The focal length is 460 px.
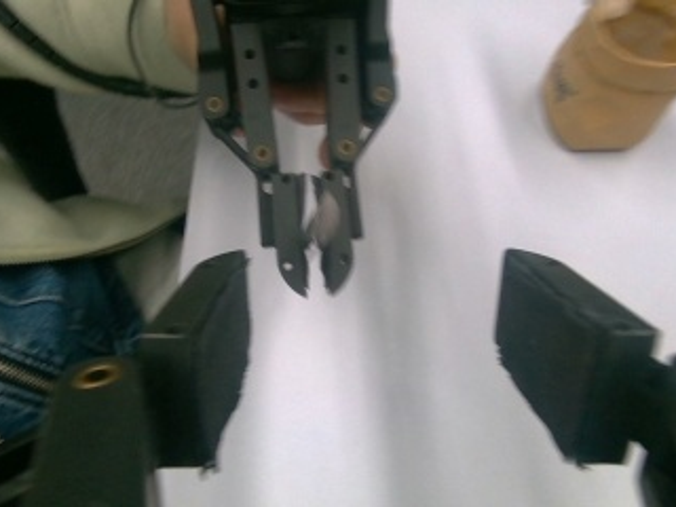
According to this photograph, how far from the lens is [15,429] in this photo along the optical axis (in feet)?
0.74

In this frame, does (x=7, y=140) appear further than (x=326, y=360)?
Yes

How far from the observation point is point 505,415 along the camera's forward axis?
0.786 feet

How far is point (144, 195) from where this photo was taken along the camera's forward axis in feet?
3.57

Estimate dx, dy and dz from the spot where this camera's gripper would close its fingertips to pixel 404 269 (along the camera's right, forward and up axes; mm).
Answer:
(32, 165, -3)

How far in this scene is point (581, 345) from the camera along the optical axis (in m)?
0.07

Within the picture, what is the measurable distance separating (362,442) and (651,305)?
18.6 cm

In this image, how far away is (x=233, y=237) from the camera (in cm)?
28.8

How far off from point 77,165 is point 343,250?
45.9 cm

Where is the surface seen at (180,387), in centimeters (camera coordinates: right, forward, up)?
(-2.4, 6.8, -2.0)

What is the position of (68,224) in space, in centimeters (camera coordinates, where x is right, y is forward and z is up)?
(-19.6, 33.0, 2.1)

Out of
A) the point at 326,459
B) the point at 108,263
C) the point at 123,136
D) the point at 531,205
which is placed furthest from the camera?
the point at 123,136

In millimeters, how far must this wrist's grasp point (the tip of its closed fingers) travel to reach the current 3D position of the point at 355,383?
149

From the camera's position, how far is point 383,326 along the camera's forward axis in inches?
10.30

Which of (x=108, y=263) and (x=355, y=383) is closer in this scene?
(x=355, y=383)

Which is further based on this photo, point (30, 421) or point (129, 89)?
point (129, 89)

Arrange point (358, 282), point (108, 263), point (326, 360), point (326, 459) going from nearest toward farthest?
point (326, 459)
point (326, 360)
point (358, 282)
point (108, 263)

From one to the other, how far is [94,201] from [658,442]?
45.4 centimetres

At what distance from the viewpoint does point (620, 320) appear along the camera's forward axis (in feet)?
0.23

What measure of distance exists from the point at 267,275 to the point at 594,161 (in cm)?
23.5

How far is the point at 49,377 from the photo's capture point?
0.24 m

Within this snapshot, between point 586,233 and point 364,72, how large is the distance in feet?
0.66

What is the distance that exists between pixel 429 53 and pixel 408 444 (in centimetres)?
29.1

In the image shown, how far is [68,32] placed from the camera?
0.27 meters

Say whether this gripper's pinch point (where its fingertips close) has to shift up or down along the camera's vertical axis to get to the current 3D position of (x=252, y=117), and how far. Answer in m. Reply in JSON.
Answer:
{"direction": "up", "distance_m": 0.054}

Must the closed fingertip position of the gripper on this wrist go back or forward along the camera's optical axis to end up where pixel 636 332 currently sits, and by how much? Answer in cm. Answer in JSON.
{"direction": "back", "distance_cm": 4.6}

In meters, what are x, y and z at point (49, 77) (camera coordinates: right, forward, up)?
(-0.196, 0.307, 0.120)
